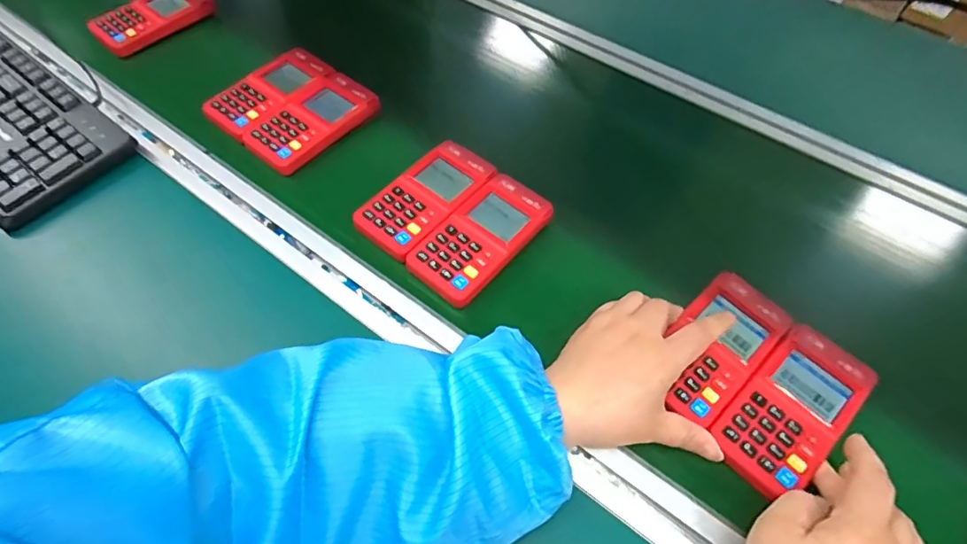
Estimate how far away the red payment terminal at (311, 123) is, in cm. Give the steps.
Edge pixels: (260, 159), (363, 87)
Actual size ≈ 13.5 cm
Apparent size = √((363 − 260)² + (159 − 87)²) = 126 px
Focal length ≈ 510 px
Depth = focal length × actual size ÷ apparent size = 510 × 13.5 ÷ 126 = 54.6 cm
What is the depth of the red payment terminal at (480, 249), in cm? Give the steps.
Edge pixels: (528, 188), (430, 287)
Actual size ≈ 12.7 cm
Apparent size = √((528 − 430)² + (287 − 188)²) = 139 px
Depth = focal length × actual size ÷ apparent size = 510 × 12.7 ÷ 139 = 46.6 cm
